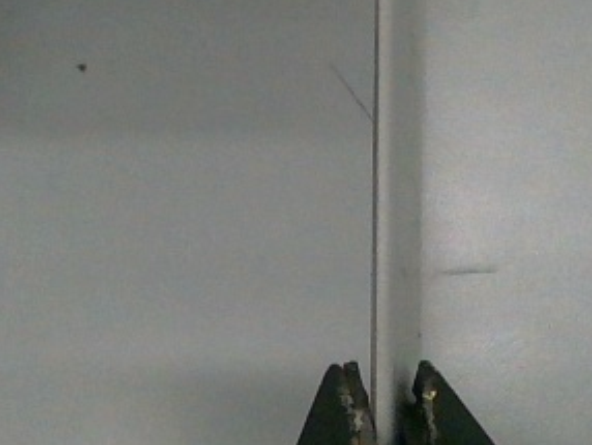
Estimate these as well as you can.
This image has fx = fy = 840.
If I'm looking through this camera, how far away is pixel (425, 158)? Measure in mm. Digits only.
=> 127
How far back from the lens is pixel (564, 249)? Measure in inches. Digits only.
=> 4
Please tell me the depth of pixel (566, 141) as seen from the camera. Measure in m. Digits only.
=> 0.12
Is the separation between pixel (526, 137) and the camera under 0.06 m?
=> no
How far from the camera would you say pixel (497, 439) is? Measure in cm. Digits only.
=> 11
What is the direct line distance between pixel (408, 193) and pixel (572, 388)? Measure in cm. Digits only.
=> 4
